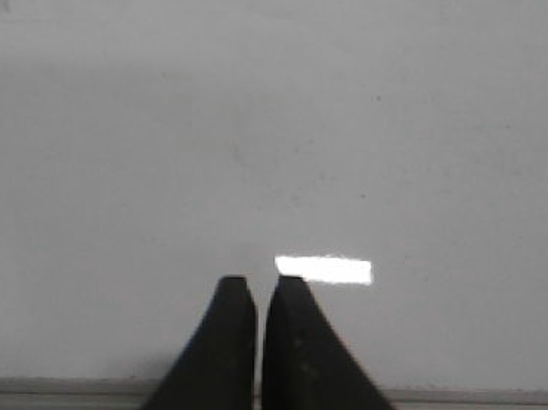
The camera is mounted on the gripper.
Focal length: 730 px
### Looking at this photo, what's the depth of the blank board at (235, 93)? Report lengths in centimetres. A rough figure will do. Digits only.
16

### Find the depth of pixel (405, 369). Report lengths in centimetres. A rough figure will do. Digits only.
16

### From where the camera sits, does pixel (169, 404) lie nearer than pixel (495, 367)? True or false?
True.

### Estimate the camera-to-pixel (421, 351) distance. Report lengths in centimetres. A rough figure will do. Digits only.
16

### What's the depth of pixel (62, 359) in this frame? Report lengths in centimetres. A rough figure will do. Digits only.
16

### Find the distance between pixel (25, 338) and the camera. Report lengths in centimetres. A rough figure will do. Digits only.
16

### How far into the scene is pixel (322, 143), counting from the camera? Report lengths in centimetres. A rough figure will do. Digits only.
16

